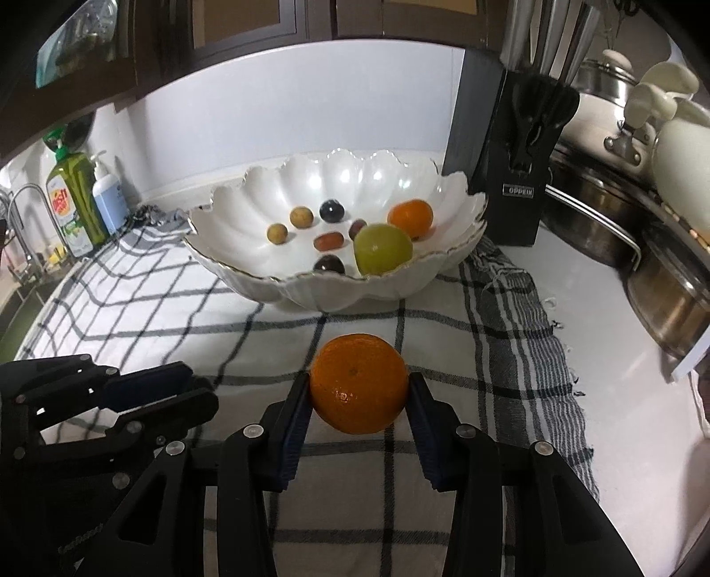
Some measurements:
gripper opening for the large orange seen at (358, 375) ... 4.1 centimetres
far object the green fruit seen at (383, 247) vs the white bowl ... the white bowl
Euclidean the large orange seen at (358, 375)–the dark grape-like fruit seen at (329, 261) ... 12.8 centimetres
